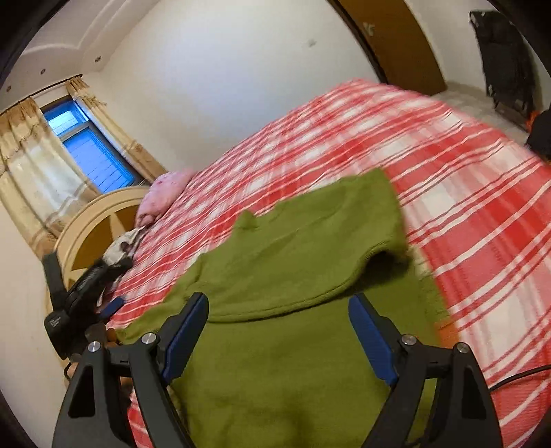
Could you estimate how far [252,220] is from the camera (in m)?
0.416

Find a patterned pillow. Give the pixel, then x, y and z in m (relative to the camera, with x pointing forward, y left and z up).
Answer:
(121, 246), at (1.070, 0.989, -0.063)

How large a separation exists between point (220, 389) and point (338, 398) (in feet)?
0.483

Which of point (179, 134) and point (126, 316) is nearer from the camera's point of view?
point (126, 316)

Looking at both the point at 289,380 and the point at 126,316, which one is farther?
the point at 126,316

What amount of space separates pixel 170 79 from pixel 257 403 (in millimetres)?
2651

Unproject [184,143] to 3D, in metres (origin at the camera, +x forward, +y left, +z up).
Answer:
(2.150, 1.092, 1.096)

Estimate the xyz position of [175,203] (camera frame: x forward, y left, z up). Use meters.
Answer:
(1.252, 0.666, 0.217)

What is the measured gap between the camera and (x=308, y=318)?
0.691 ft

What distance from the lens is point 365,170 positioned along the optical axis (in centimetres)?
32.8

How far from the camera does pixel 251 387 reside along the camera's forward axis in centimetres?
18.7

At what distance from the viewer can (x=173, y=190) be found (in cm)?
139.7

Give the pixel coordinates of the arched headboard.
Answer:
(90, 224)

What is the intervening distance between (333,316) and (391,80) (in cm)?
238.4

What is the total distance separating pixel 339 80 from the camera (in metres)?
1.673

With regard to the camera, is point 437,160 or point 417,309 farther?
point 437,160

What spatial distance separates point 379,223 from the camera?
0.743 feet

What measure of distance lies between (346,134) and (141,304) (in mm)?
761

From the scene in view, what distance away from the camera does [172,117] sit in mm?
1923
